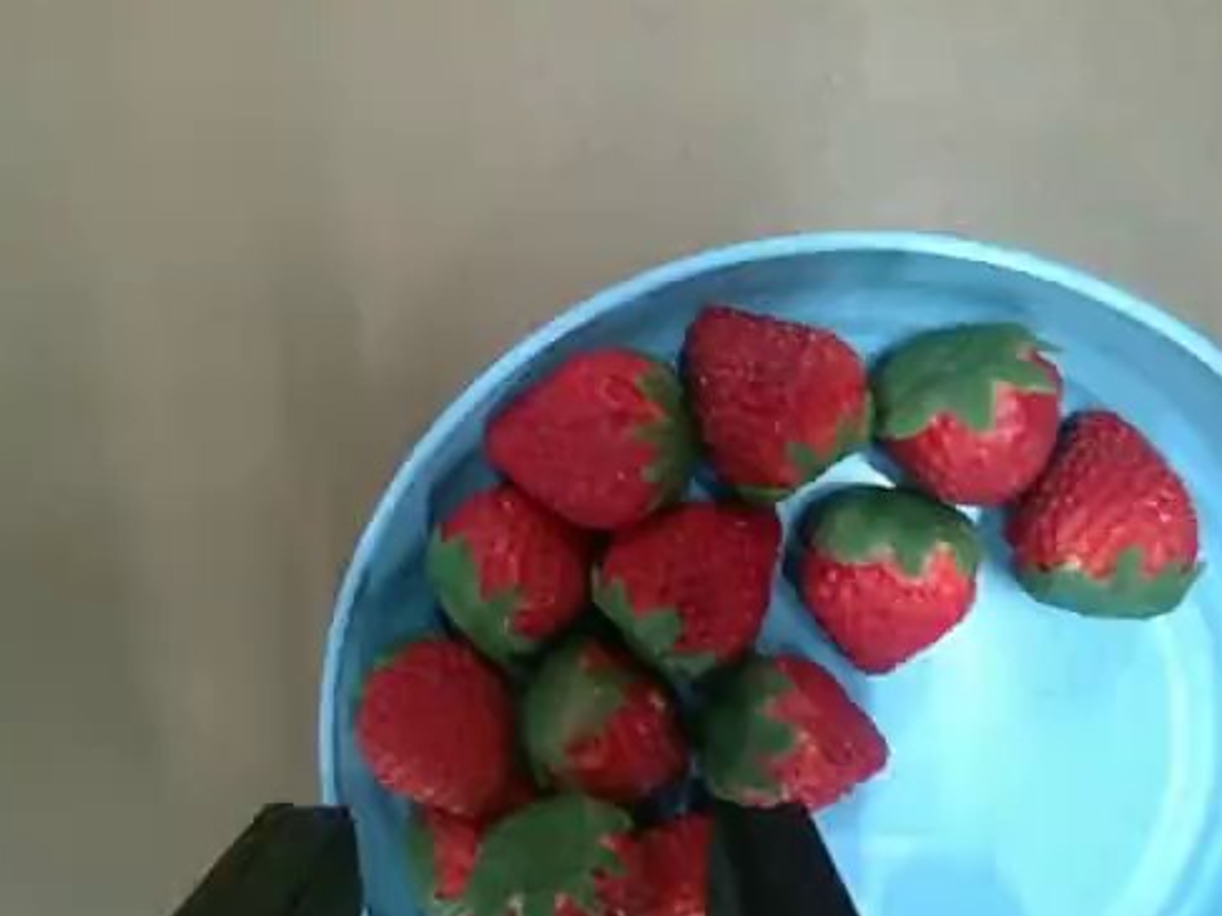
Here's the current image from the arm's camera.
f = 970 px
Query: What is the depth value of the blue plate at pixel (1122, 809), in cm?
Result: 19.2cm
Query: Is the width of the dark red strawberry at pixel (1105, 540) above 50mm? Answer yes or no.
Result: No
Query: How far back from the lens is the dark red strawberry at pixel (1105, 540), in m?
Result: 0.158m
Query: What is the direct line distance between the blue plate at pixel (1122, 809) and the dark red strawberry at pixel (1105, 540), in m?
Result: 0.067m
